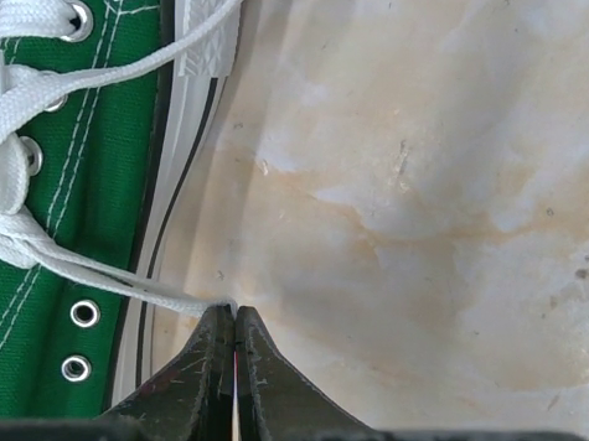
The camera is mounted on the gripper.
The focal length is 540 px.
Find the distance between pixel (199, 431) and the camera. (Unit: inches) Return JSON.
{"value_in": 2.6}
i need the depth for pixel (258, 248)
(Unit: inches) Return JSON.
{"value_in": 6.5}
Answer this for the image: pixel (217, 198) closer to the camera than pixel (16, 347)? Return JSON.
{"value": false}
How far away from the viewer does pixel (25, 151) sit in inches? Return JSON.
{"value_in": 4.8}
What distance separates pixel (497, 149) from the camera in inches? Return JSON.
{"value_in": 5.4}
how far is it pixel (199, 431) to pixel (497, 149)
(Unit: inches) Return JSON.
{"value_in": 4.1}
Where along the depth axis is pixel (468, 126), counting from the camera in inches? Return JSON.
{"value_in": 5.5}
